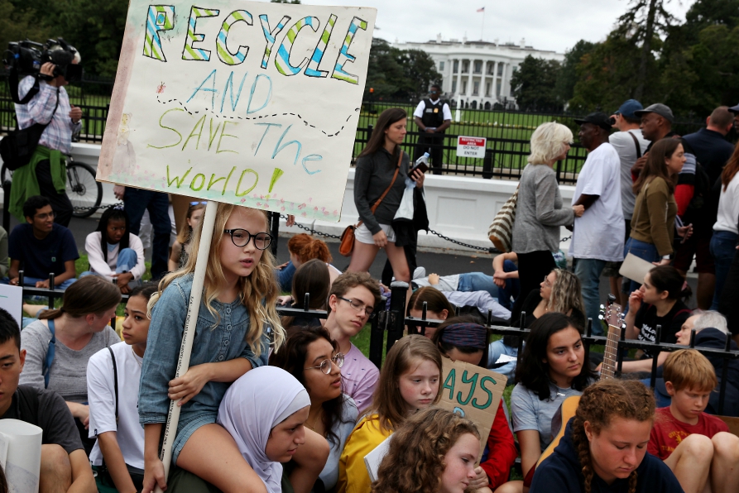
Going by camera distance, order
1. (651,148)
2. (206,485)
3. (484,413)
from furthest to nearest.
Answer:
(651,148) → (484,413) → (206,485)

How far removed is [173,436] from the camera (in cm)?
260

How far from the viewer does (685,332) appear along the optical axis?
4.90 m

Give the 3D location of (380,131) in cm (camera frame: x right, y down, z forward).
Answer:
(10, -103, 687)

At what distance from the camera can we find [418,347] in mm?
3483

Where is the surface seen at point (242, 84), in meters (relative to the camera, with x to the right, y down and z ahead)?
(-0.44, -0.56, 2.66)

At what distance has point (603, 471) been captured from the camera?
2.97 meters

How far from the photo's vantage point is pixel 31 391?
3103 millimetres

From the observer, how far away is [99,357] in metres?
3.44

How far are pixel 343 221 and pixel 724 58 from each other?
3194 centimetres

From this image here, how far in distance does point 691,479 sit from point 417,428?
5.05 ft

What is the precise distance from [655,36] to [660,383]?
33074 mm

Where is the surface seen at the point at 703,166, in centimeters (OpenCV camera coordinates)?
(335, -80, 777)

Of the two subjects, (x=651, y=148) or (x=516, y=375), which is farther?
(x=651, y=148)

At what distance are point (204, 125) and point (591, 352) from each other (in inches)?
162

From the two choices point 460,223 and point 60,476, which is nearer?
point 60,476

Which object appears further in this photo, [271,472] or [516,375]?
[516,375]

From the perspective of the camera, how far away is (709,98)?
121ft

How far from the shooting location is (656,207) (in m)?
6.53

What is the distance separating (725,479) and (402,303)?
174 cm

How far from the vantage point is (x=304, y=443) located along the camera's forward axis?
9.64 feet

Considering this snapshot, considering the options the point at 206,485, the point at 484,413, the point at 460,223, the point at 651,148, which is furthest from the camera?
the point at 460,223

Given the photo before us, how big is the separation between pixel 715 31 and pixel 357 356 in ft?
131
